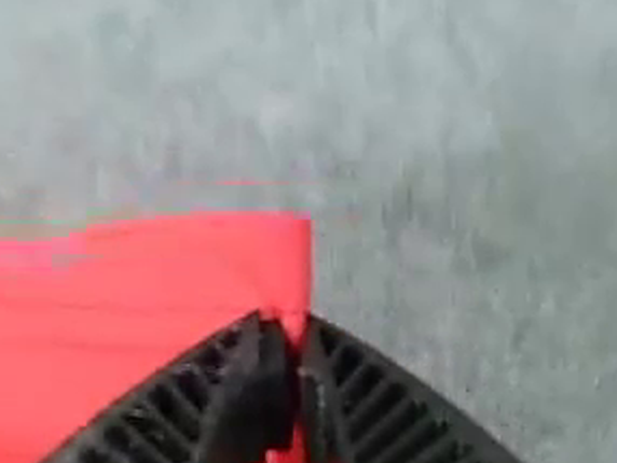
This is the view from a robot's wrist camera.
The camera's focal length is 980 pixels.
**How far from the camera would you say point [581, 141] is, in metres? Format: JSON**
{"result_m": 0.321}

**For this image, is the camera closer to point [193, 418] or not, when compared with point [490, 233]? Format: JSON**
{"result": true}

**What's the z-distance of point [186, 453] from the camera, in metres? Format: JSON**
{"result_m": 0.108}

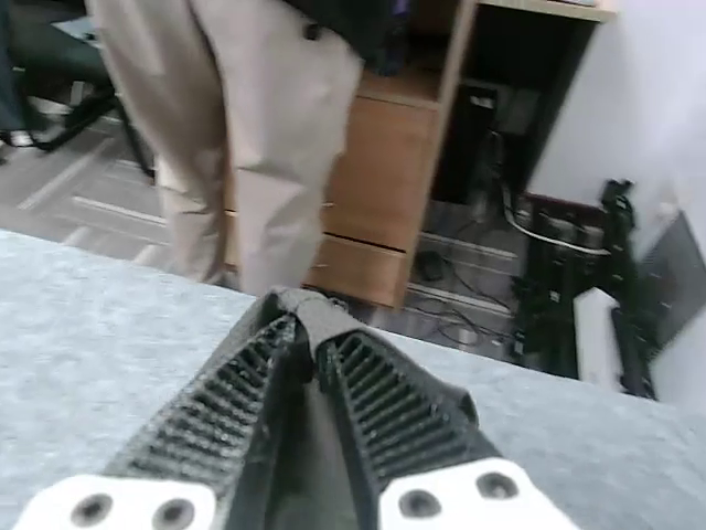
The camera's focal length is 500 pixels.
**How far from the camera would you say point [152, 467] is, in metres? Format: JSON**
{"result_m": 0.082}

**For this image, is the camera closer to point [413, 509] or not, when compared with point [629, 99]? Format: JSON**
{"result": true}

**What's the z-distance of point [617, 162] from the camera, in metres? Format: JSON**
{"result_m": 1.181}

